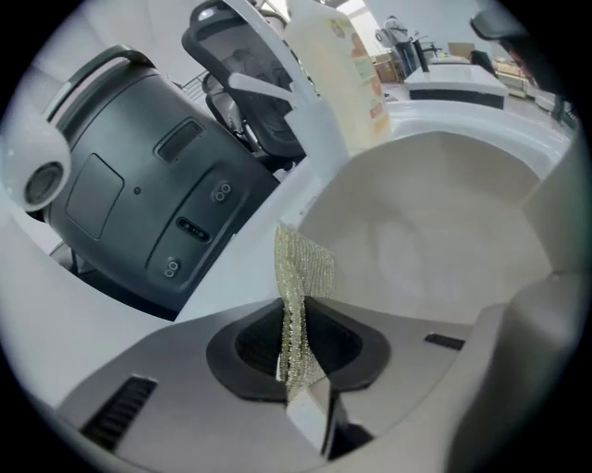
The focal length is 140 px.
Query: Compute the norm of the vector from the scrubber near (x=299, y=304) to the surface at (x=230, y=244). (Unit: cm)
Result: 17.3
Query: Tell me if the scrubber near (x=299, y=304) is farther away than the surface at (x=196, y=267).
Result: no
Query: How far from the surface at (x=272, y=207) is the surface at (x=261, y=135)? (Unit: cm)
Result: 43.3
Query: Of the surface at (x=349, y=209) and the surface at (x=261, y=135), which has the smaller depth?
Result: surface at (x=349, y=209)
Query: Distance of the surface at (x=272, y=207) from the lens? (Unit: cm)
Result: 21.6
